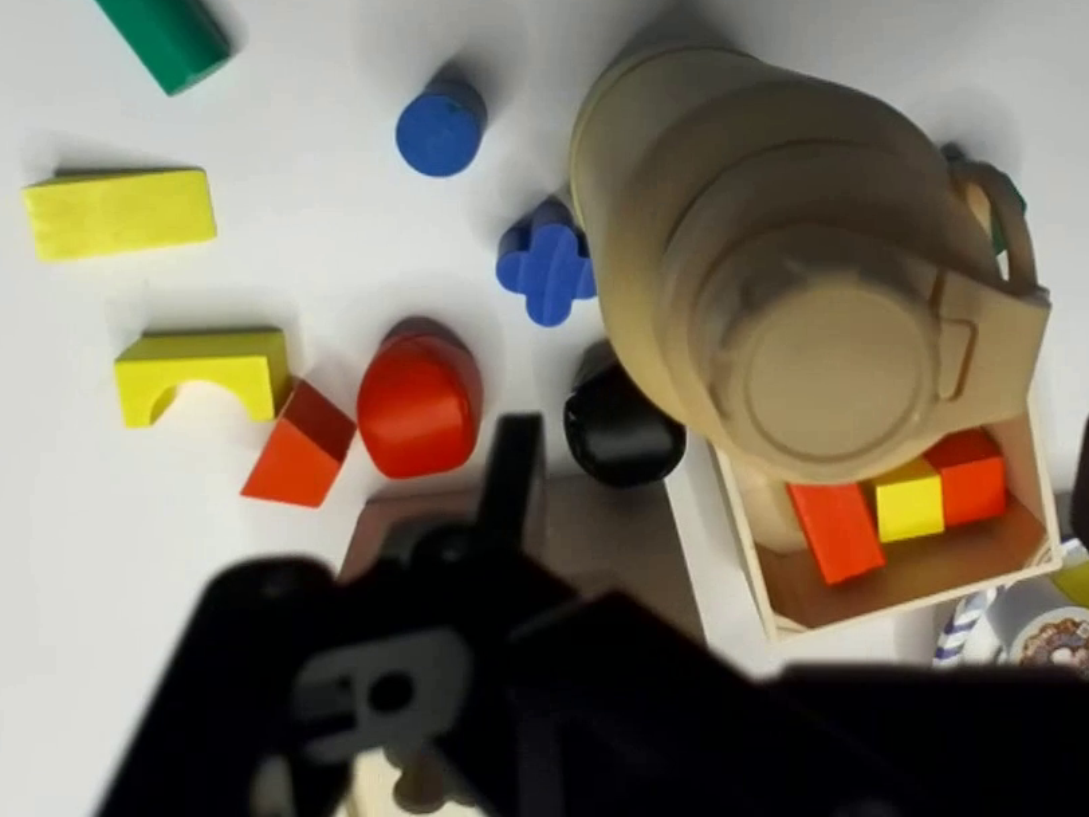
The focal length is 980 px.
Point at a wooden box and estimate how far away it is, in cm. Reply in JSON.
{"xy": [998, 550], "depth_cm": 44.5}
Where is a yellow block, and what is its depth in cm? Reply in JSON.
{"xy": [98, 211], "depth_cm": 40.3}
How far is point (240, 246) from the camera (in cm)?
42.5
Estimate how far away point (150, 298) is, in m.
0.430
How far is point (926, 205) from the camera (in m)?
0.194
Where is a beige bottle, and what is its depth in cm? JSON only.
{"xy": [825, 329], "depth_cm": 16.8}
